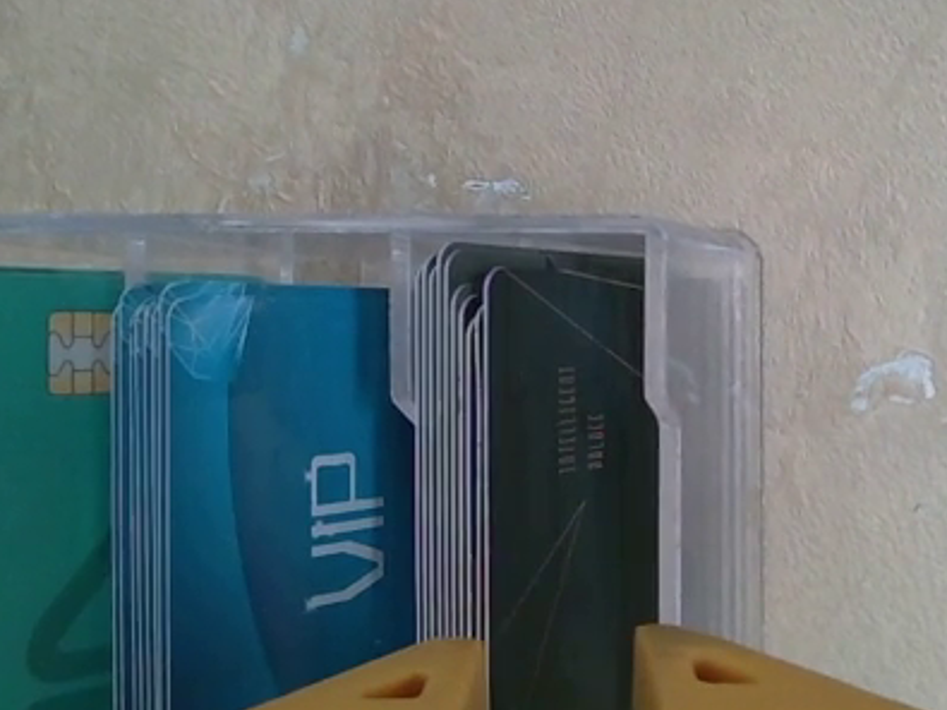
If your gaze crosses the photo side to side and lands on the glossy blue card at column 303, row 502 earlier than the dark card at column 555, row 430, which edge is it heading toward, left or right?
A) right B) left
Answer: A)
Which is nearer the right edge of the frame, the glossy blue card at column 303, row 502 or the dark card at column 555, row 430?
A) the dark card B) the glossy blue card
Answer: A)
